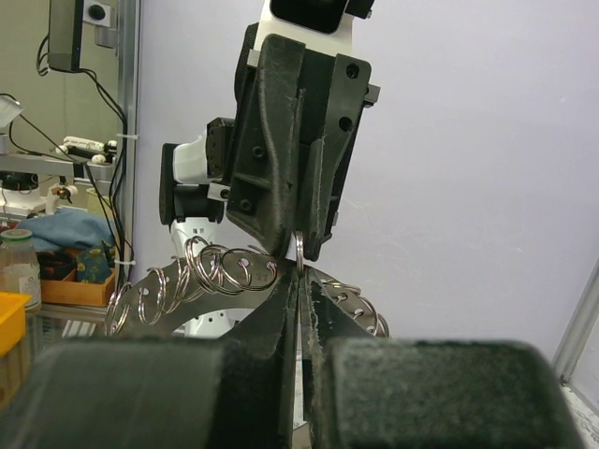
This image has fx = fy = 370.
Relative to the camera, point (27, 280) sits at a depth of 68.9 cm.
Going straight from point (352, 145) to point (73, 66) covers 50.0 cm.
Of point (321, 98) and point (73, 66), nearest the camera position is point (321, 98).
Comparing how far point (51, 86) and point (143, 90) are from the camera, the nearer is point (143, 90).
From point (27, 280) to point (51, 86) it is 207.1 cm.
distance from point (143, 90) to point (321, 98) is roughly 60.5 cm
Of point (432, 186) and point (352, 145), the more distant from the viewpoint is point (432, 186).
